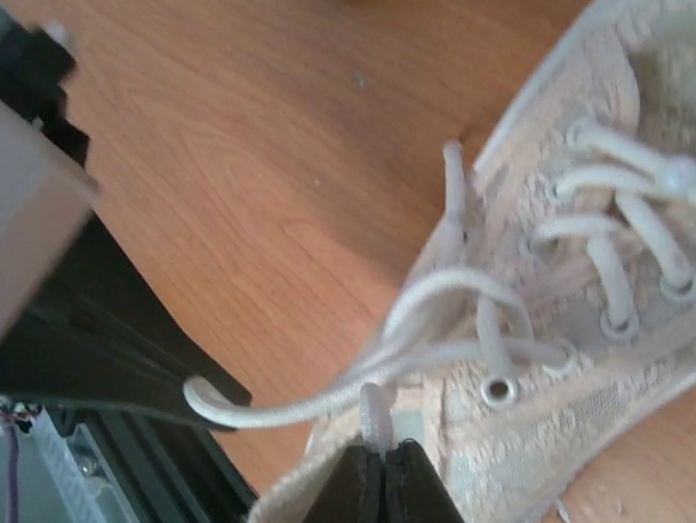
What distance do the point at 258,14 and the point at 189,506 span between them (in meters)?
0.276

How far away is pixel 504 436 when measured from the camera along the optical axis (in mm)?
130

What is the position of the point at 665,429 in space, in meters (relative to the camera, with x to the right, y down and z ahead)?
(0.100, 0.053, 0.165)

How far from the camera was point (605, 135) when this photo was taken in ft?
0.436

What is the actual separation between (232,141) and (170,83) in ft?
0.240

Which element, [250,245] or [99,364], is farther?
[250,245]

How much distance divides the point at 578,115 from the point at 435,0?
11.0 cm

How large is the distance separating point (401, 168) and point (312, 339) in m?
0.090

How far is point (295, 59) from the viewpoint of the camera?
0.275 m

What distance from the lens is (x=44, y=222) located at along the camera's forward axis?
0.256 ft

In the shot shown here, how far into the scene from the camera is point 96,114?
40.0 cm

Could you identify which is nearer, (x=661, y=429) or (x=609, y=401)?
(x=609, y=401)

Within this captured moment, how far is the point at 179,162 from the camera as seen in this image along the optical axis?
334 millimetres

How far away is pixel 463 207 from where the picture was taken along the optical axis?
0.160 m

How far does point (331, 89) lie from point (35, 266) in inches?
7.90

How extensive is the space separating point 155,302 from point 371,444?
8.9 centimetres

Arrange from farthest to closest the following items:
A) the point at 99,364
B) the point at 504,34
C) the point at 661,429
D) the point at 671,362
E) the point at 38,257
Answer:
the point at 504,34
the point at 661,429
the point at 99,364
the point at 671,362
the point at 38,257

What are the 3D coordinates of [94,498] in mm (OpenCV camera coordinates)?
(-177, 166, 387)

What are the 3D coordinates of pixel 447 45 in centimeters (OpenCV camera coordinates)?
(4.0, -8.6, 22.0)

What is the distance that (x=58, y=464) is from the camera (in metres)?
0.424

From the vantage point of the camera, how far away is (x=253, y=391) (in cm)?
28.6

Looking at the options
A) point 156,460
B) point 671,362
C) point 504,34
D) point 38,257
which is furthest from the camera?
point 156,460

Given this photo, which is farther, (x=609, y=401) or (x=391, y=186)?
(x=391, y=186)
